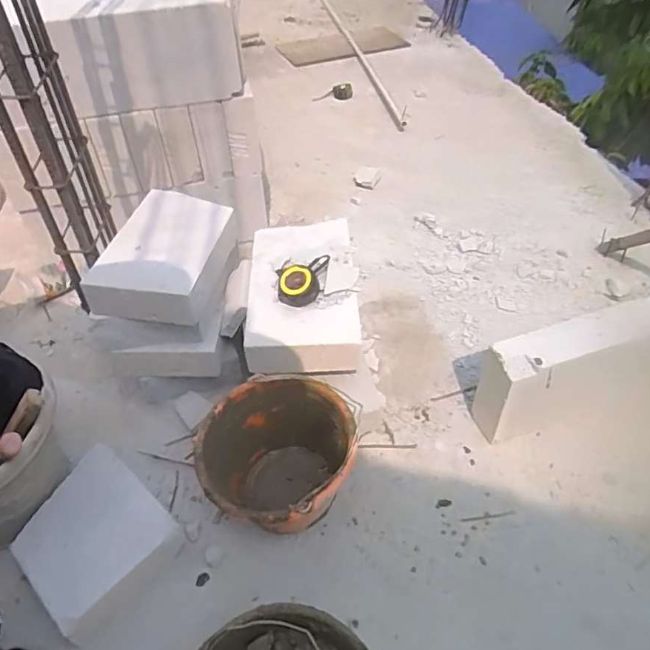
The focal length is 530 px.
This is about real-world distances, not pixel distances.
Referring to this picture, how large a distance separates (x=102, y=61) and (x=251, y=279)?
53.6cm

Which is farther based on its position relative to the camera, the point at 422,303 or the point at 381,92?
the point at 381,92

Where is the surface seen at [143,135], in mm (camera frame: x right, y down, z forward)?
(-410, -429, 1159)

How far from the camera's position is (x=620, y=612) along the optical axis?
0.782 meters

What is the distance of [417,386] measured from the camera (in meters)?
1.081

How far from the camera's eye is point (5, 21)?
0.726 meters

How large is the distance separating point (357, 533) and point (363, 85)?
168.9 centimetres

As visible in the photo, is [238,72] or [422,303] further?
[422,303]

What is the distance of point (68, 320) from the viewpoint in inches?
48.26

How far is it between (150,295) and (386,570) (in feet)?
1.904

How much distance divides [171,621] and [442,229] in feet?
3.492

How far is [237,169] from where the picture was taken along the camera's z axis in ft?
4.169

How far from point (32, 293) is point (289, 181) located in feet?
2.768

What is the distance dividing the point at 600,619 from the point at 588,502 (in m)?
0.174

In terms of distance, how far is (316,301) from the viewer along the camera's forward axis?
0.952m

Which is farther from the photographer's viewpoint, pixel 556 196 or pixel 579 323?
pixel 556 196

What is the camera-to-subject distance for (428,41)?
245.3 cm

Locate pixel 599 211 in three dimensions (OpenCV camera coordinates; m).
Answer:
(0.745, -0.311, 1.457)

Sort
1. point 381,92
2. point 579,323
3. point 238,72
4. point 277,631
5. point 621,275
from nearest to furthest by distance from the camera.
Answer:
point 277,631 → point 579,323 → point 238,72 → point 621,275 → point 381,92

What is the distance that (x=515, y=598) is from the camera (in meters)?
0.807

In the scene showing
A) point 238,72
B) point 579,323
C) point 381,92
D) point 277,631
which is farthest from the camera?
point 381,92

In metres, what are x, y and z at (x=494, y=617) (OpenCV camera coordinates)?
(0.241, 0.417, 0.793)

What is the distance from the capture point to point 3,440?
0.719 m
